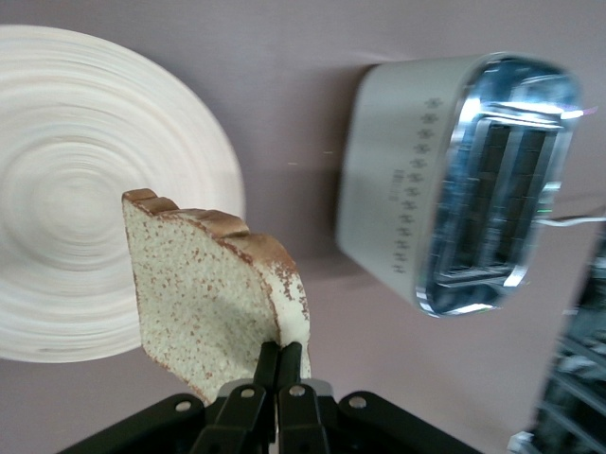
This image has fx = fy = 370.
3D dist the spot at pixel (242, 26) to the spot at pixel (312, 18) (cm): 7.7
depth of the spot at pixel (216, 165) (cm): 36.9
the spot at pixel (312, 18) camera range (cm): 38.6
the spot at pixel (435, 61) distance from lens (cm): 33.9
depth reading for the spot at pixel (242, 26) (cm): 36.2
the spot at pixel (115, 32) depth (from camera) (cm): 32.3
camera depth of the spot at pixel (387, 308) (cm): 58.6
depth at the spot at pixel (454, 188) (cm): 31.2
